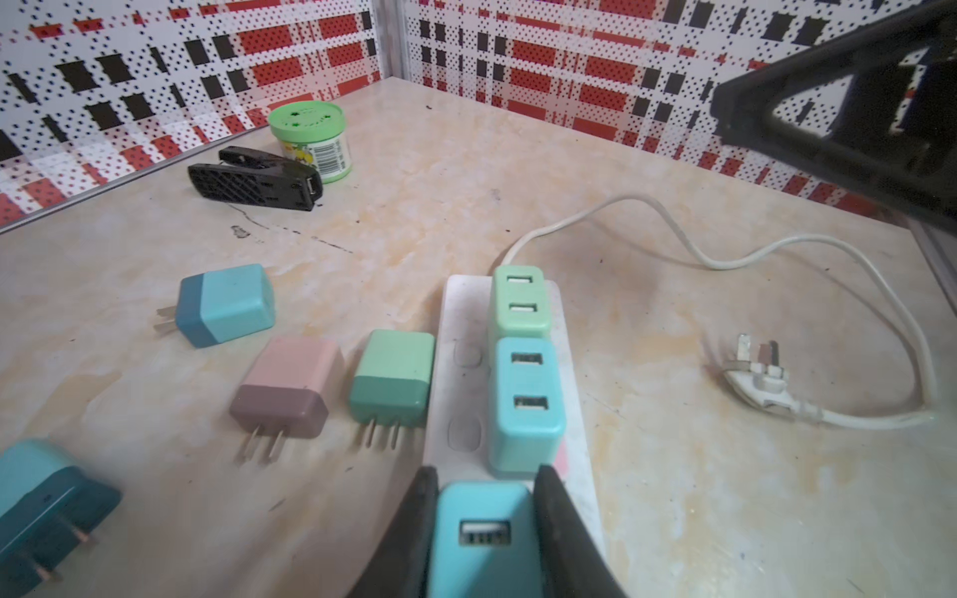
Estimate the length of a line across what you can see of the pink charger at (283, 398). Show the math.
Real size: about 4.5 cm
Opposite edges: (244, 379), (325, 419)
Size in the image = sqrt((325 - 244)^2 + (419 - 379)^2) = 90 px
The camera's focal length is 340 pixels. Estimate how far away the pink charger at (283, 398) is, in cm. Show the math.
Depth = focal length * real size / size in the image = 340 * 4.5 / 90 = 17.0 cm
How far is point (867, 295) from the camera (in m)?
0.287
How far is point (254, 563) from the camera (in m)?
0.148
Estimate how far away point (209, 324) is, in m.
0.202
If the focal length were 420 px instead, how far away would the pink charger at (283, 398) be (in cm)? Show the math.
Depth = focal length * real size / size in the image = 420 * 4.5 / 90 = 21.0 cm
